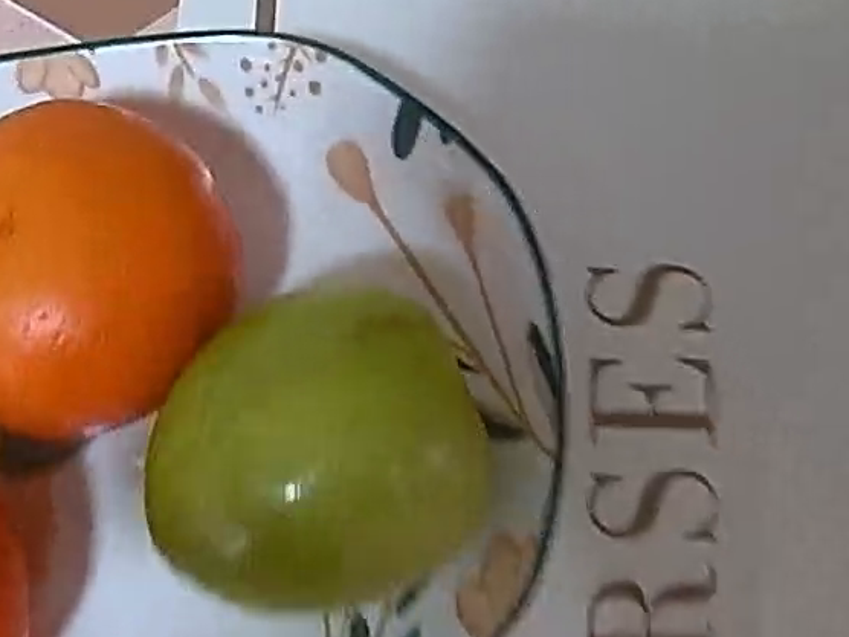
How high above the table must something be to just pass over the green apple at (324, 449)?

6.0cm

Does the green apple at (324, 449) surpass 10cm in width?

nope

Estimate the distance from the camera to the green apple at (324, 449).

14.3cm

